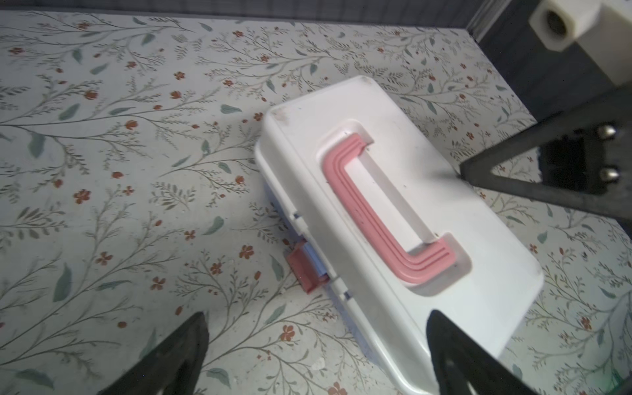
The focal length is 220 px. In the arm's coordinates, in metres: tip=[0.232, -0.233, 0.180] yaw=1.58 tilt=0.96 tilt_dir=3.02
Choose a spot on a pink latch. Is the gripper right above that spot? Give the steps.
Pink latch: pixel (304, 270)
Spot straight below the gripper: (285, 323)
Error right in the picture: about 0.016 m
Error up in the picture: about 0.048 m
Picture right, in the arm's axes = (cos(yaw), sin(yaw)) = (cos(1.58), sin(1.58)) = (-0.009, 1.000)
Picture up, in the arm's axes = (-sin(yaw), cos(yaw)) = (-1.000, -0.009)
Move = error right * picture right + error up * picture up = 0.016 * (-0.009, 1.000) + 0.048 * (-1.000, -0.009) = (-0.048, 0.016) m
New position = tip + move = (0.232, -0.233) + (-0.048, 0.016) = (0.184, -0.217) m
Distance to move = sqrt((-0.048)^2 + 0.016^2) = 0.051 m
Lined up (within 0.02 m)? 0.051 >= 0.02, so no
